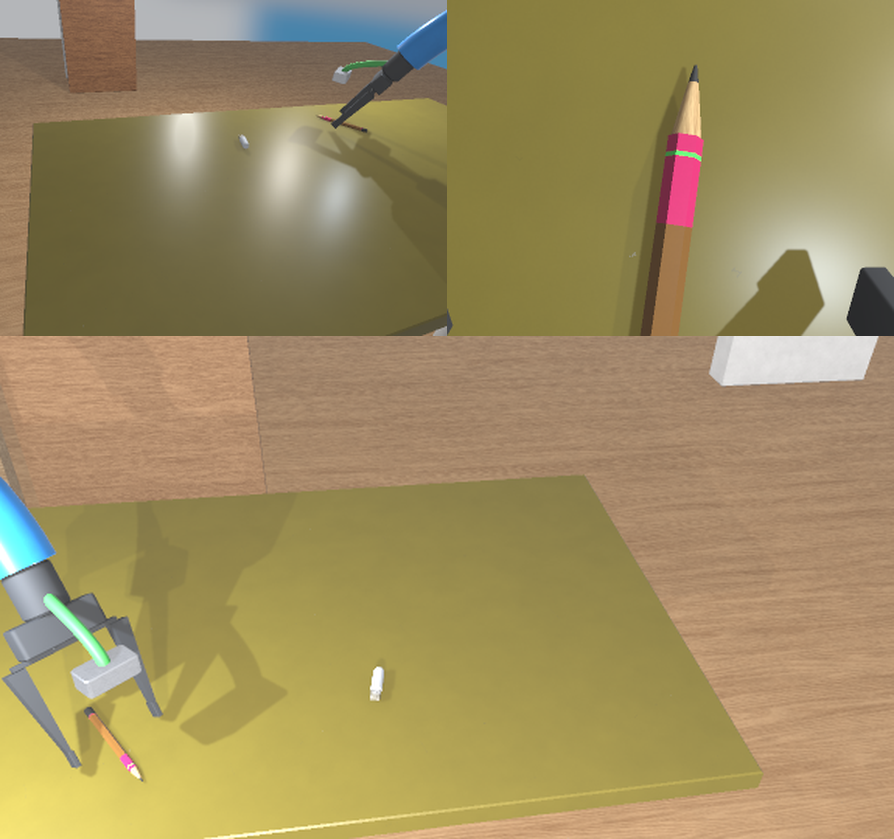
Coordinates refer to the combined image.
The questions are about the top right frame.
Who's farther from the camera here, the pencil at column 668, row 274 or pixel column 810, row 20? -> pixel column 810, row 20
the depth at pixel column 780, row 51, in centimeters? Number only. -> 12.6
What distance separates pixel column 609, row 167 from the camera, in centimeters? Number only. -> 11.6
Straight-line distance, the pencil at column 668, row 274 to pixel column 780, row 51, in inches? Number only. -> 2.9
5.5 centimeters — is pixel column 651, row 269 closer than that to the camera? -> No
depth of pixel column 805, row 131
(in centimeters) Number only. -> 12.3
